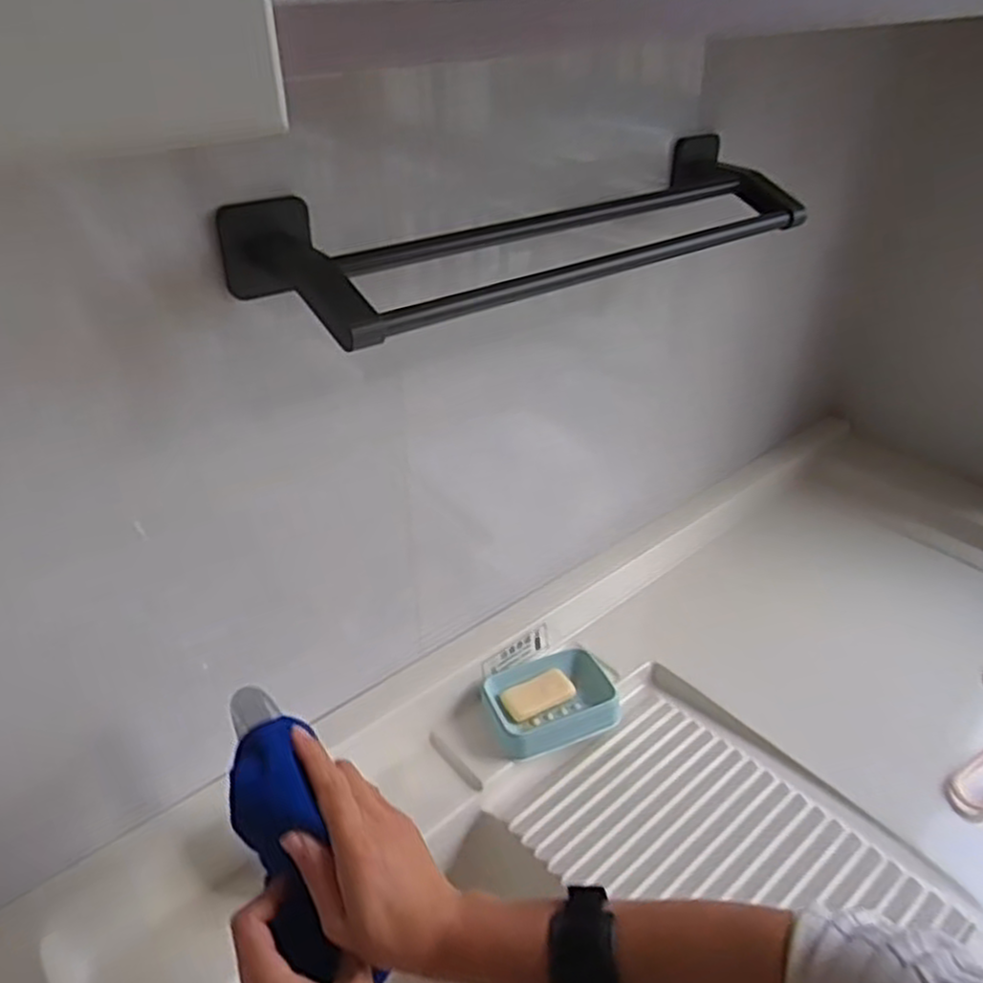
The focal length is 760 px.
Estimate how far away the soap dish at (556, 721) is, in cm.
76.6
